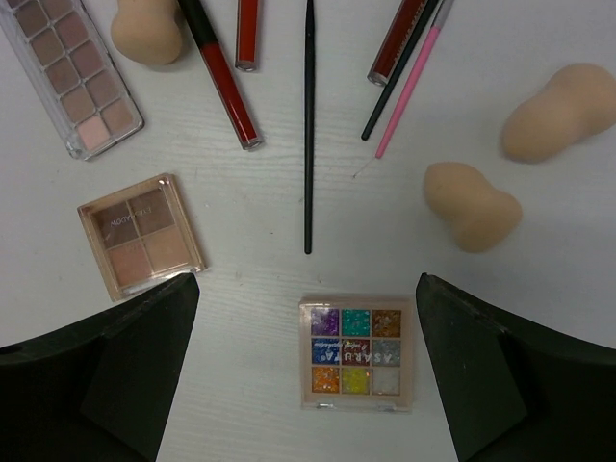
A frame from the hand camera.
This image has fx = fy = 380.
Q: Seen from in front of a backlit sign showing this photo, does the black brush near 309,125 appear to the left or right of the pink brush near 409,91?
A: left
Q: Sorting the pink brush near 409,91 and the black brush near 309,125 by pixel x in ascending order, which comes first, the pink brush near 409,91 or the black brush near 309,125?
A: the black brush
